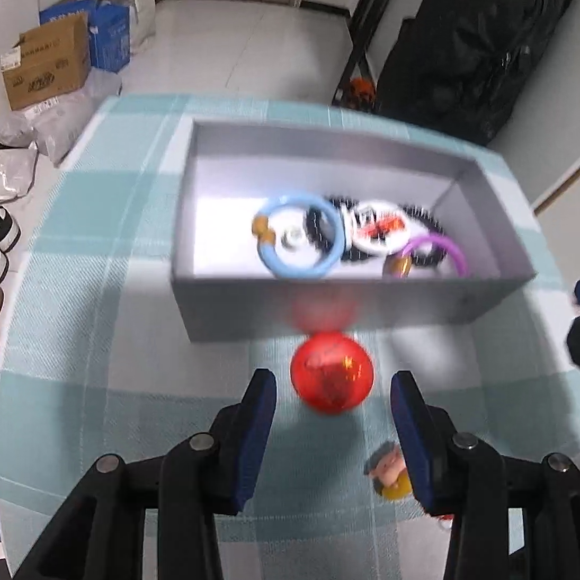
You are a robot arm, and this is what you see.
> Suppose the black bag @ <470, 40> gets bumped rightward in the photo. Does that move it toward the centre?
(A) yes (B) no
B
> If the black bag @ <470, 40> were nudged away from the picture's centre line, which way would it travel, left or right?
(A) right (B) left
A
